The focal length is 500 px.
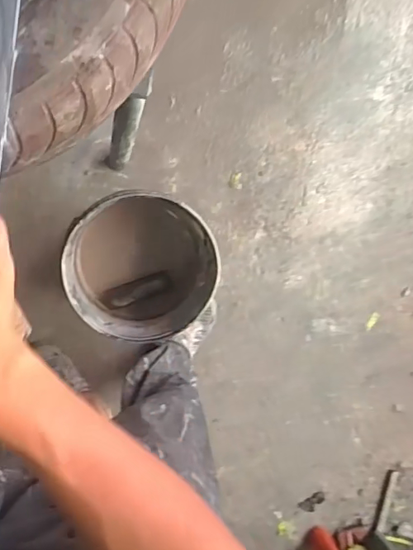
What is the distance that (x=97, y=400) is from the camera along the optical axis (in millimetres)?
1362

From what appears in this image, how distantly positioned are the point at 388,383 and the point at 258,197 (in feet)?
2.099

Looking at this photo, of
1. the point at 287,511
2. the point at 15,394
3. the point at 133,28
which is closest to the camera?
the point at 15,394

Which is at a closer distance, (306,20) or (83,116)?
(83,116)

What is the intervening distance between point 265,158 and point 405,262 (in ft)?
1.593

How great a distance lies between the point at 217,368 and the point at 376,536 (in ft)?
1.965

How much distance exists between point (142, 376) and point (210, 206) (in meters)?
0.484

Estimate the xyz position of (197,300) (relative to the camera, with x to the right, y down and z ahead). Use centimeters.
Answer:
(-2.4, 5.3, 108.4)

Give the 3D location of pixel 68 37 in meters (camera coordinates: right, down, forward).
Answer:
(-0.112, -0.192, 0.394)

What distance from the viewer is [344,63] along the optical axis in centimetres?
131.4

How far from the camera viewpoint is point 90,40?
0.398m

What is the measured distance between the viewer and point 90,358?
1358 millimetres

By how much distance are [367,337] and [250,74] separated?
0.780m

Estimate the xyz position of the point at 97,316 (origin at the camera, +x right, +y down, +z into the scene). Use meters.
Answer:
(-0.239, 0.090, 1.071)

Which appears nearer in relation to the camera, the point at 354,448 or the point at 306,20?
the point at 306,20

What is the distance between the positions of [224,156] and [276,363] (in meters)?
0.597

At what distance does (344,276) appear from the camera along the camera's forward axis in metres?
1.420

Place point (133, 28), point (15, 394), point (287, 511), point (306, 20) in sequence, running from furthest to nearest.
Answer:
point (287, 511) > point (306, 20) > point (133, 28) > point (15, 394)

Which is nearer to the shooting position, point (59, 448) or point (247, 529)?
point (59, 448)

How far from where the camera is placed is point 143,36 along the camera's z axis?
420 mm

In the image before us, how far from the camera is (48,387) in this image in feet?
1.085

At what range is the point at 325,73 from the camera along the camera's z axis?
1318mm

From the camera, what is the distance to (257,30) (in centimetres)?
125.6
